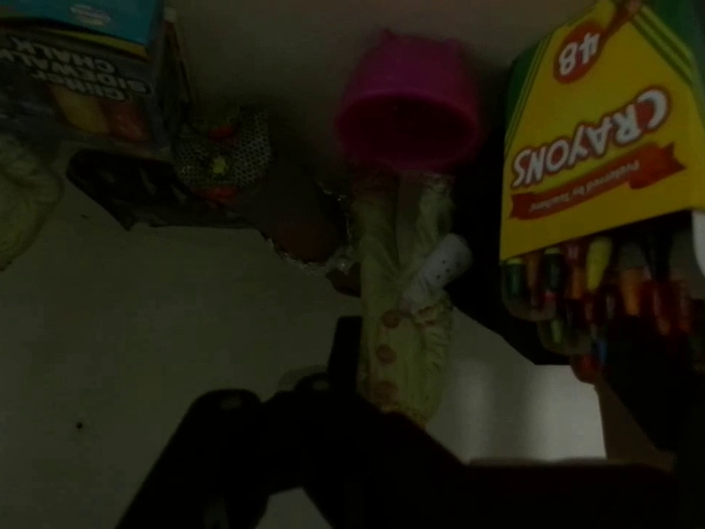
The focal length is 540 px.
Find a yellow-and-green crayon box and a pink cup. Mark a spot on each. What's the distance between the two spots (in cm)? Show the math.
Yellow-and-green crayon box: pixel (643, 140), depth ≈ 15.7 cm
Pink cup: pixel (408, 129), depth ≈ 23.3 cm
Gap across the image ≈ 6.9 cm
Depth gap = 23.3 - 15.7 = 7.6 cm
Total distance = sqrt(gap across the image^2 + depth gap^2) = sqrt(6.9^2 + 7.6^2) = 10.3 cm
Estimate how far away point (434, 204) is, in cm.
29.8
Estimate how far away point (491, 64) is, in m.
0.217
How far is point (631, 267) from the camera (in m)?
0.164
